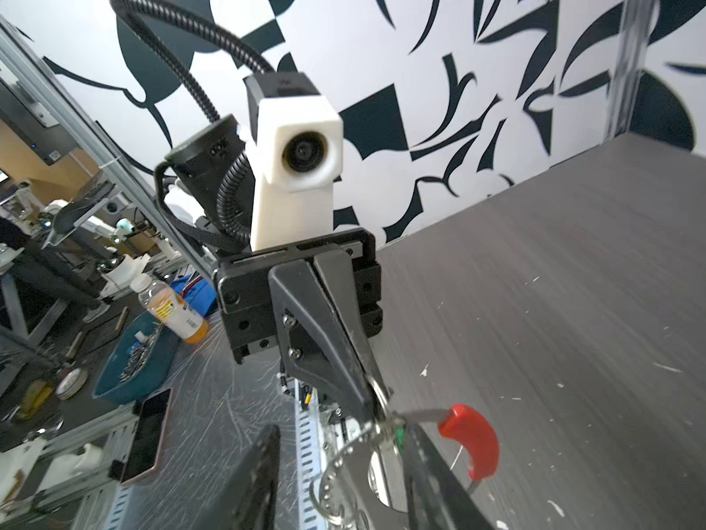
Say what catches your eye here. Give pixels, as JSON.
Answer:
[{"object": "small split ring", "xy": [341, 458]}]

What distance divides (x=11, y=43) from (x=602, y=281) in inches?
38.54

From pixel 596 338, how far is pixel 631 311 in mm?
64

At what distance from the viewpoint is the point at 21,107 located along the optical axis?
50.0cm

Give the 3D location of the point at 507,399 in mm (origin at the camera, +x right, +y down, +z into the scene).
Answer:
(211, 173, 413)

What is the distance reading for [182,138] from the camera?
1.867 feet

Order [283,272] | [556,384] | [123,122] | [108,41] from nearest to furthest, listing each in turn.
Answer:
[283,272] → [556,384] → [108,41] → [123,122]

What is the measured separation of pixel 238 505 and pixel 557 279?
22.70 inches

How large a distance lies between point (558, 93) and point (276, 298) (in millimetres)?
803

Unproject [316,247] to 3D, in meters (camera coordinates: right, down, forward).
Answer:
(-0.023, -0.010, 0.178)

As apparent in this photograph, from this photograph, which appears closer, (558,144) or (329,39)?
(329,39)

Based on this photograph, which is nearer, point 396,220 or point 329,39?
point 329,39

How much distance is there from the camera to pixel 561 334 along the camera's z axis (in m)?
0.45

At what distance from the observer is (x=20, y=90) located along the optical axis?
1.714 feet

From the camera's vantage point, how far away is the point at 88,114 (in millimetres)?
520

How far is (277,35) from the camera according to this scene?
51.2 cm

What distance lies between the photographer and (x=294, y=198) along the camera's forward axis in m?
0.16

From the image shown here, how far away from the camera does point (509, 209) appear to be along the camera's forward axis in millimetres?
662
